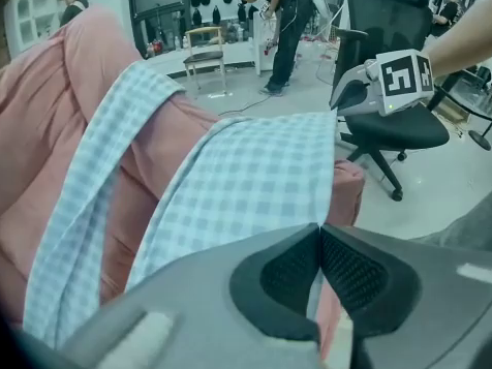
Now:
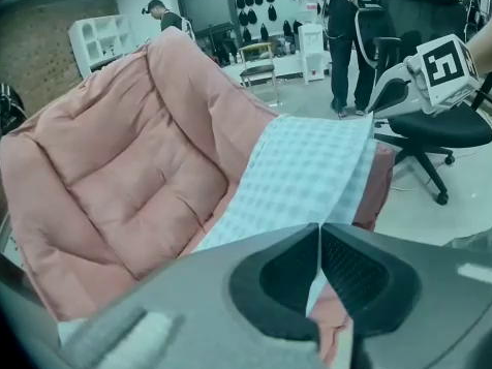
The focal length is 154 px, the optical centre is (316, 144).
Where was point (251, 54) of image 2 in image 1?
[200, 38]
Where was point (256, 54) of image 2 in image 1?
[206, 39]
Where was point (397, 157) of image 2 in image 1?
[353, 156]
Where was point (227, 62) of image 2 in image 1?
[173, 46]
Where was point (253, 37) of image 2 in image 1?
[204, 20]
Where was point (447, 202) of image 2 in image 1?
[401, 198]
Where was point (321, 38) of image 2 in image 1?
[277, 27]
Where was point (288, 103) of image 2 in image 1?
[237, 95]
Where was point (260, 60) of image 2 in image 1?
[209, 46]
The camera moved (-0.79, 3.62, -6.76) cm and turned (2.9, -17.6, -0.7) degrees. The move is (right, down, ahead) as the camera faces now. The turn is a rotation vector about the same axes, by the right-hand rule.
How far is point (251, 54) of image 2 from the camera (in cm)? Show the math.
In image 1: (200, 38)
Lens distortion: too large to triangulate
Depth by eye: about 229.3 cm
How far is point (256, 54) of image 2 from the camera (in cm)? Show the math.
In image 1: (206, 39)
Lens distortion: too large to triangulate
Depth by eye: about 231.5 cm
